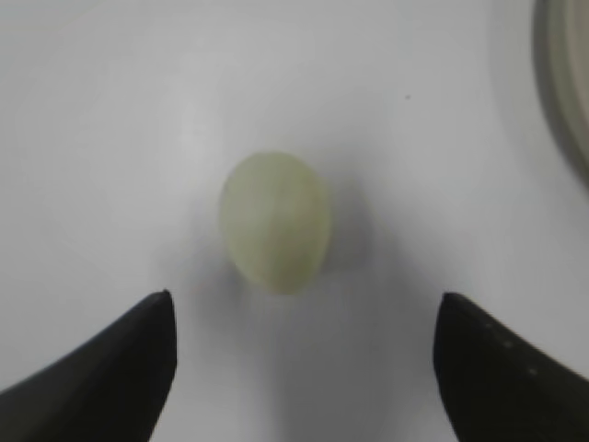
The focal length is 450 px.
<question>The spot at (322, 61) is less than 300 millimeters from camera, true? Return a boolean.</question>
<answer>True</answer>
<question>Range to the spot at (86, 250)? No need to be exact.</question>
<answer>About 195 millimeters</answer>
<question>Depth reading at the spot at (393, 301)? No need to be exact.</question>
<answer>About 212 millimeters</answer>
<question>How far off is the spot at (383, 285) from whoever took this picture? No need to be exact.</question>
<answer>About 210 millimeters</answer>
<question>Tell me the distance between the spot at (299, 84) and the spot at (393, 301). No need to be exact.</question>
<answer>About 108 millimeters</answer>
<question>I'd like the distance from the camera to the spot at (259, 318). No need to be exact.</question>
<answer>About 207 millimeters</answer>
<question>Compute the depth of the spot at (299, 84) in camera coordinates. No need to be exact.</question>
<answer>About 196 millimeters</answer>
